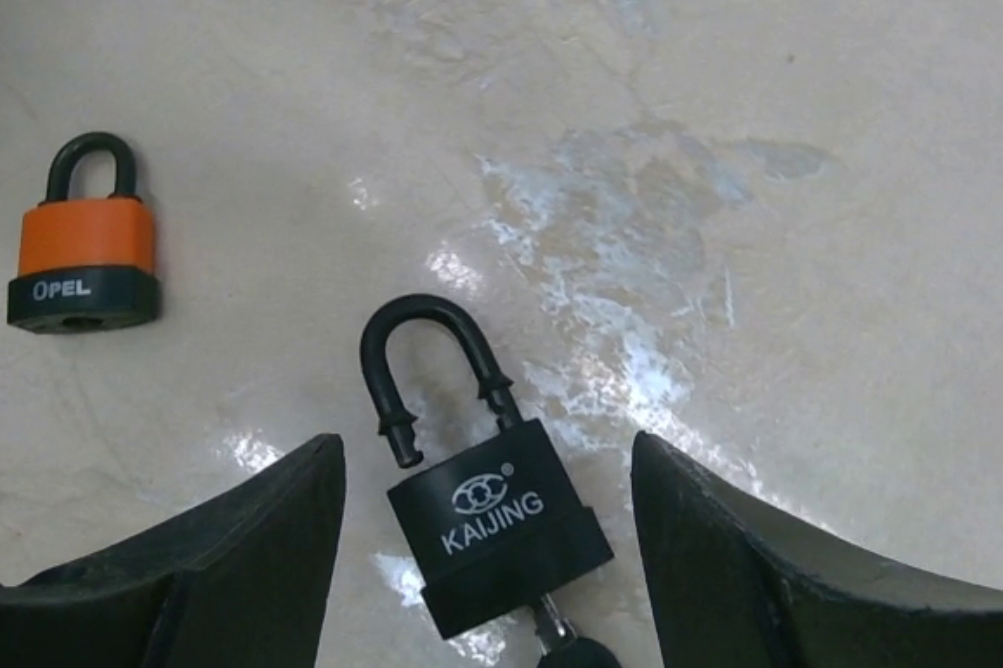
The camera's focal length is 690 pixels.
camera to the padlock at (87, 250) distance pls
Use a full sentence.
Along the camera's viewing axis, the padlock at (87, 250) is 22.4 centimeters out.
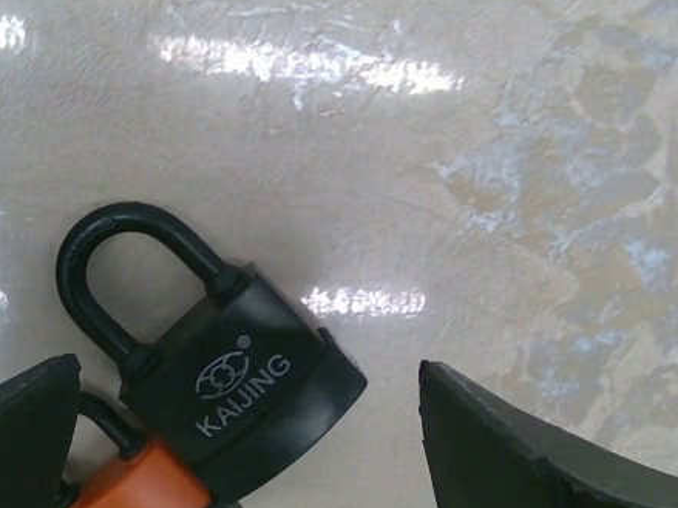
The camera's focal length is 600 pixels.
camera to the black padlock at (244, 383) distance pls
Use a full sentence.
Along the camera's viewing axis, the black padlock at (244, 383) is 16.5 centimeters out.
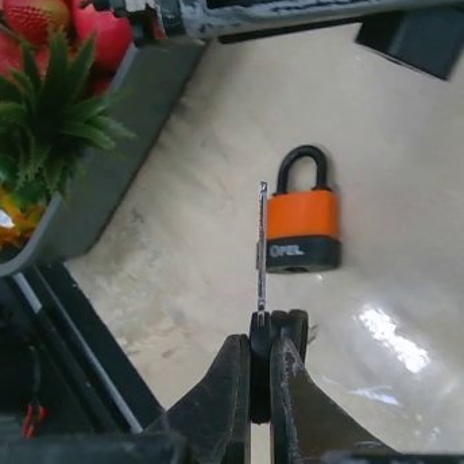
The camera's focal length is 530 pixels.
camera to the fruit tray distance pls
Use a full sentence.
Along the camera's viewing axis, the fruit tray is 32.9 centimeters out.
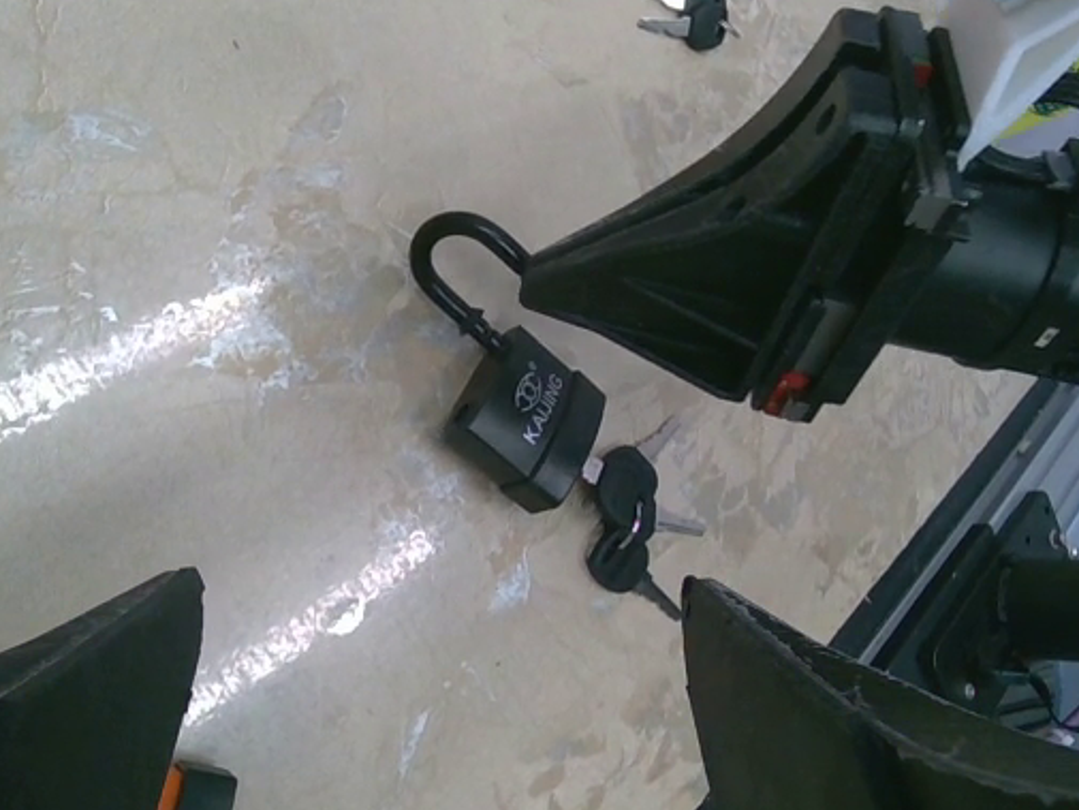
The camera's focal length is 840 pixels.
camera to the key at (620, 558) distance pls
Use a full sentence.
Along the camera's viewing axis, the key at (620, 558) is 35.1 centimeters out.
